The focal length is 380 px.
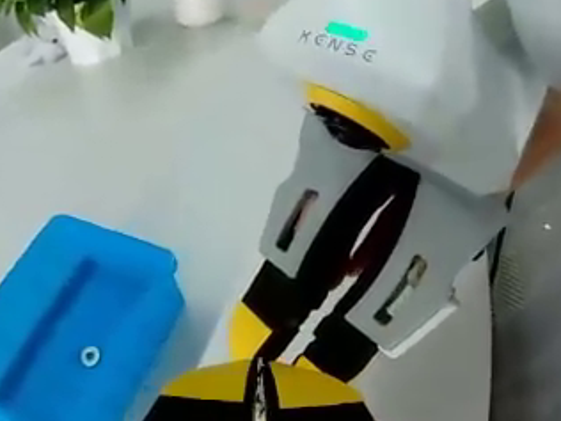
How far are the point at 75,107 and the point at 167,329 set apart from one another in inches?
16.09

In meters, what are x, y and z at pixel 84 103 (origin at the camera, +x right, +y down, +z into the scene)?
(-0.296, -0.157, 0.494)

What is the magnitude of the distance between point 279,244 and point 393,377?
5.42 inches

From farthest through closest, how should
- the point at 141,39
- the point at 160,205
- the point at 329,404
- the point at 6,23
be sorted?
the point at 6,23 → the point at 141,39 → the point at 160,205 → the point at 329,404

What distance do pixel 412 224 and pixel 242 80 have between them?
422mm

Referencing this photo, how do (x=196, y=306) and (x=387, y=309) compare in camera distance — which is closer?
(x=387, y=309)

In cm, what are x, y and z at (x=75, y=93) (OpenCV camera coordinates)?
(-33.3, -18.6, 52.3)

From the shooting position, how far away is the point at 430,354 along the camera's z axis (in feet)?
0.754

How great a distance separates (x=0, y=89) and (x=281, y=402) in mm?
824

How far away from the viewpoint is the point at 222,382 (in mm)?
95

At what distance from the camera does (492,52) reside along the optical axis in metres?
0.066

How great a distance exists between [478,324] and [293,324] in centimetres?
16.6

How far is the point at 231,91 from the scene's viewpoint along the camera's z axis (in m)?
0.475

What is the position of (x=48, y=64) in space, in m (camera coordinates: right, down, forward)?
(-0.488, -0.298, 0.637)

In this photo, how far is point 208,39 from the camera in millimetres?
612

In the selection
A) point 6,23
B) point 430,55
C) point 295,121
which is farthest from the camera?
point 6,23

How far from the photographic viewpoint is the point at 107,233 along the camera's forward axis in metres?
0.251

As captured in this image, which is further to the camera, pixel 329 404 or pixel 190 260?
pixel 190 260

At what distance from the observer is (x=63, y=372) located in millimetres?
226

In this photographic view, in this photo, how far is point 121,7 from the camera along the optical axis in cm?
54.3

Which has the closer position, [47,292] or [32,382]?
[32,382]

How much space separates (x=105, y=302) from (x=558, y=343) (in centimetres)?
34.4

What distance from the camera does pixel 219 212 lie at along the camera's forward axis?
13.04 inches
